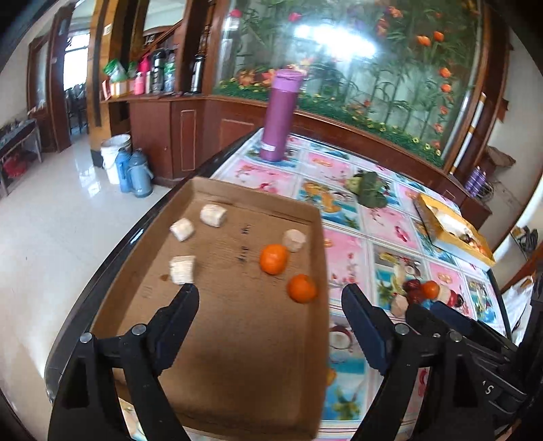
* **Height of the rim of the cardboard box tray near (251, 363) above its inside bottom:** 29 millimetres
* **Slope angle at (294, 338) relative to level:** 1°
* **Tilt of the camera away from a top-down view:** 50°
